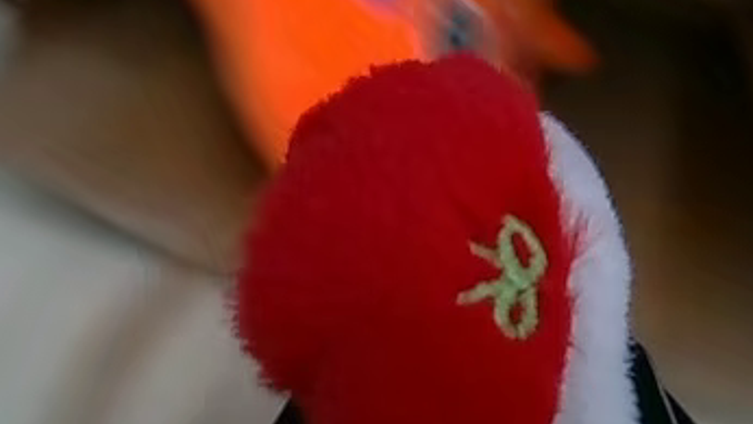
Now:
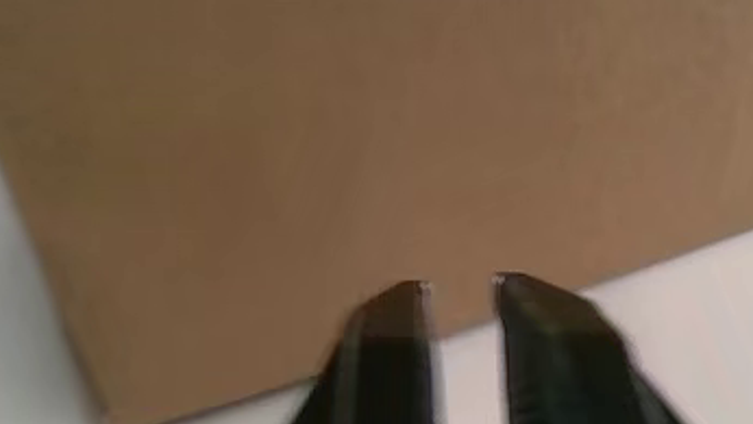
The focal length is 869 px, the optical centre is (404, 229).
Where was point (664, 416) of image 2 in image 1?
on the gripper
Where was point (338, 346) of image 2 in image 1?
on the gripper
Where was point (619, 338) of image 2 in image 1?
on the gripper
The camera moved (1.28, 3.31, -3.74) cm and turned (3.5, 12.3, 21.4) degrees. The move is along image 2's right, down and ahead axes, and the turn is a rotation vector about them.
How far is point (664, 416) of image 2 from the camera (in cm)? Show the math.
Same point in image 1: it moves with the camera, so can't triangulate
Estimated depth ≈ 7.1 cm
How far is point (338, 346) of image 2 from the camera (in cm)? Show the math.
Same point in image 1: it moves with the camera, so can't triangulate
Estimated depth ≈ 7.8 cm
